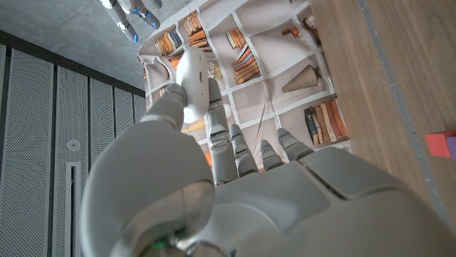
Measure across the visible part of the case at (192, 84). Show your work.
Actual span ≈ 6.0 cm
Edges: (190, 47), (194, 121)
Span in pixels = √((194 - 190)² + (121 - 47)²) = 74 px
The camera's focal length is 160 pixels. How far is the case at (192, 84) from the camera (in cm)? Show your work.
Distance = focal length · actual span / span in pixels = 160 · 6.0 / 74 = 13.0 cm
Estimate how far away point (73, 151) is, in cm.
107.2
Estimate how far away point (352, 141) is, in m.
0.49
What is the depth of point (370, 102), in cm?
35.7
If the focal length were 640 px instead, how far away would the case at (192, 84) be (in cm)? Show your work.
Distance = focal length · actual span / span in pixels = 640 · 6.0 / 74 = 51.9 cm
